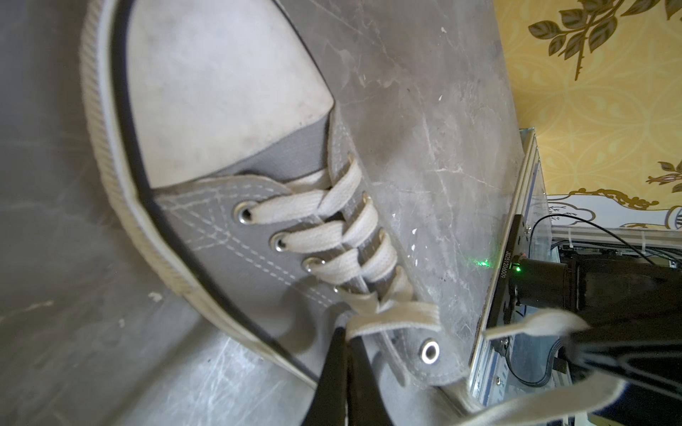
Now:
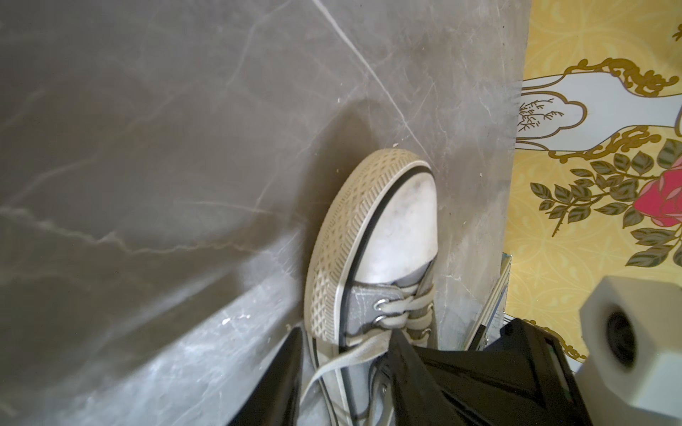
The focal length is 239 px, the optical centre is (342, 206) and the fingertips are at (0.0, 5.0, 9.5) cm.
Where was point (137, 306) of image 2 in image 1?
out of view
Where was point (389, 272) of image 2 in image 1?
[209, 153]
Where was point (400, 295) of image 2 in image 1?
[276, 188]
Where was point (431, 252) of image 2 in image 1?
[308, 106]
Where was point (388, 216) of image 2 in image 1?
[140, 52]
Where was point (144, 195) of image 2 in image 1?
out of view
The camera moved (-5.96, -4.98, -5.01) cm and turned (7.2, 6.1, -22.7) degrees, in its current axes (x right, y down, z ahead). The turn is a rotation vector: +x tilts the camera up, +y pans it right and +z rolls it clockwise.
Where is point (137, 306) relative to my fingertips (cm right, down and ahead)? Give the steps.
Same point in image 1: out of view, so can't triangulate
Estimated depth: about 8.0 cm
Right of the camera = (x - centre x) * depth / focal length = (137 - 342) * 8.0 / 239 = -6.9 cm
Down from the camera = (y - centre y) * depth / focal length = (306 - 206) * 8.0 / 239 = 3.3 cm
Offset = (right, down, depth) - fingertips = (-6.9, 3.3, 8.0) - (0.0, 5.0, 9.5) = (-6.9, -1.7, -1.5) cm
Between the fingers? no
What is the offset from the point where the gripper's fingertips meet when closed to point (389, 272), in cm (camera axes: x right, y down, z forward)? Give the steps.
Same point in image 1: (209, 153)
Lens distortion: small
Corrected for the turn = (209, 153) rotated by (-7.2, -6.1, 22.7) degrees = (206, 128)
Disparity in x = 206 - 389 = -183 px
Pixels from centre = 206 - 342 = -136 px
Depth = (focal length * move right - pixels from centre * move ahead) / disparity = (239 * (-5.96) - (-136) * (-5.01)) / (-183) = (-1424.44 - 681.36) / (-183) = -2105.8 / (-183) = 11.5 cm
Right of the camera: about 2.3 cm
Down from the camera: about 3.0 cm
Offset = (right, down, depth) - fingertips = (2.3, 3.0, 11.5) - (0.0, 5.0, 9.5) = (2.3, -2.0, 2.0) cm
Between the fingers? no
